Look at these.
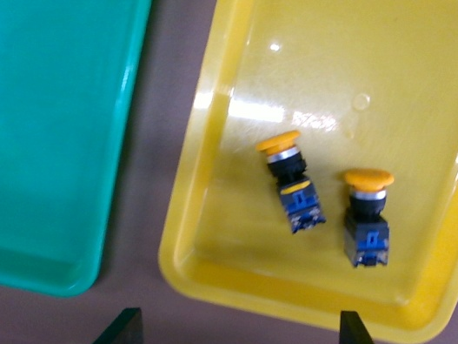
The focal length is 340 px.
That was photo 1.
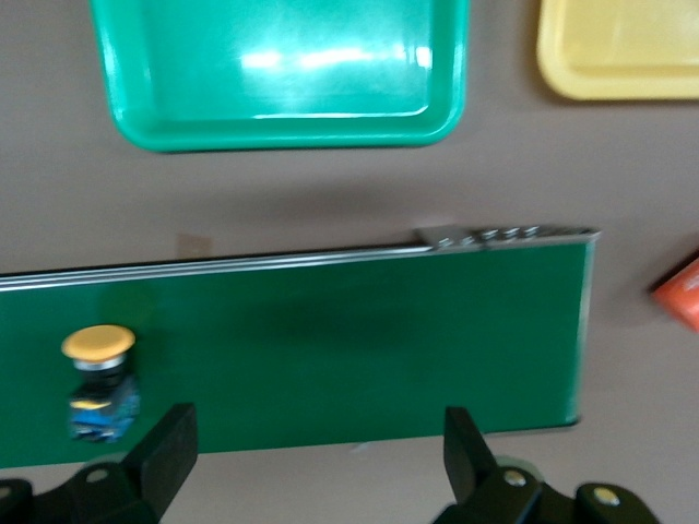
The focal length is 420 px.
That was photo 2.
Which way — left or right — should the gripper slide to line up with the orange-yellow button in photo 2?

left

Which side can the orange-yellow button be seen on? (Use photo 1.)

right

